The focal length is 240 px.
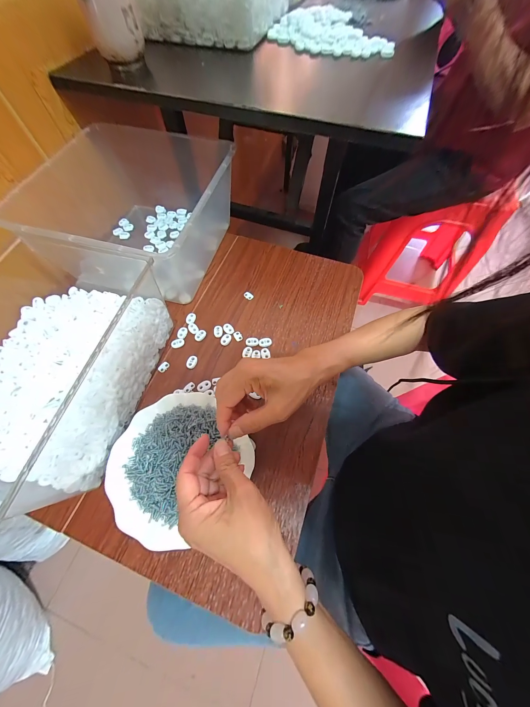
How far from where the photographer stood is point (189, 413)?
0.343m

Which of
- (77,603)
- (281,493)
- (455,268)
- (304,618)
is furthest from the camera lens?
(455,268)

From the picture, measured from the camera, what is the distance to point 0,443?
0.994 feet

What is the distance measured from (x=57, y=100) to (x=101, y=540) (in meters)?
0.711

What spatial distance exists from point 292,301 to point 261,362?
235 millimetres

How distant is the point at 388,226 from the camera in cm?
85.6

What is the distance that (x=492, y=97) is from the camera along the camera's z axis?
52.9cm

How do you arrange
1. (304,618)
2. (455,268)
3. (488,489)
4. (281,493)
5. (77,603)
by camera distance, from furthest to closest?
1. (455,268)
2. (77,603)
3. (488,489)
4. (281,493)
5. (304,618)

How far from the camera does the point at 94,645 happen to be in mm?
625

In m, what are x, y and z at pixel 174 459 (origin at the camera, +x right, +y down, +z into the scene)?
(-0.121, 0.142, 0.318)

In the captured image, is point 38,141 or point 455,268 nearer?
point 38,141

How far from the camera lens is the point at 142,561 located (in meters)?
0.293

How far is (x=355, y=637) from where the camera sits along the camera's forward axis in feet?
1.094

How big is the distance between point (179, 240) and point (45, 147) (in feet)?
1.177

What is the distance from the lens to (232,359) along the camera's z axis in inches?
16.01

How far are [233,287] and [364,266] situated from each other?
0.749m

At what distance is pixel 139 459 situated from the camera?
31.8 cm

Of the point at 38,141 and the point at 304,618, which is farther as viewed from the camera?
the point at 38,141

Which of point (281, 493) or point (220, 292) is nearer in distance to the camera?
point (281, 493)

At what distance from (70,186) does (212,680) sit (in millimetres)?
1210

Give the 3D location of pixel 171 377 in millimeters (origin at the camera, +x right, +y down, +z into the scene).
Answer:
(-156, 40, 393)

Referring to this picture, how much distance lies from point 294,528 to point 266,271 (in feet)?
1.429

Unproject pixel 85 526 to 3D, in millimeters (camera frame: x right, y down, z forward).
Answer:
(-233, 224, 307)
